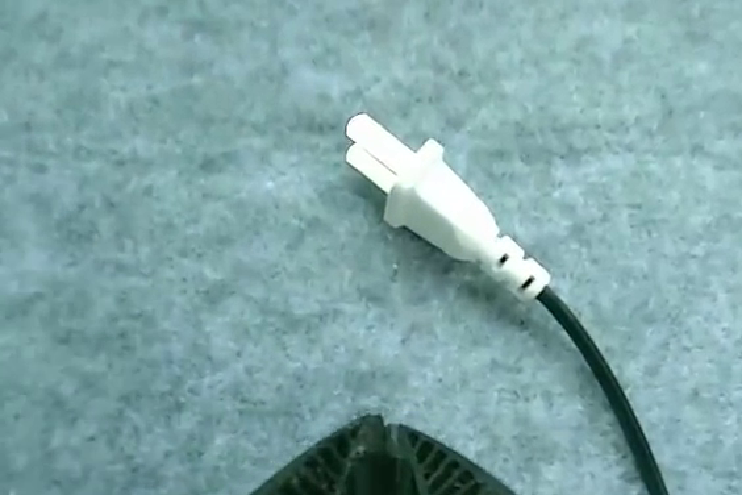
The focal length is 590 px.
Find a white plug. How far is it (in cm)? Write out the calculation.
Pixel: (430, 203)
Endpoints: (356, 116), (491, 275)
Apparent size = √((491 − 356)² + (275 − 116)²) = 209 px
Real size ≈ 4.4 cm
Depth = focal length × real size / apparent size = 590 × 4.4 / 209 = 12.4 cm
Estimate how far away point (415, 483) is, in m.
0.101
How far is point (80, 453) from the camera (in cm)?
12.5
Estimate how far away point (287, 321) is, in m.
0.133
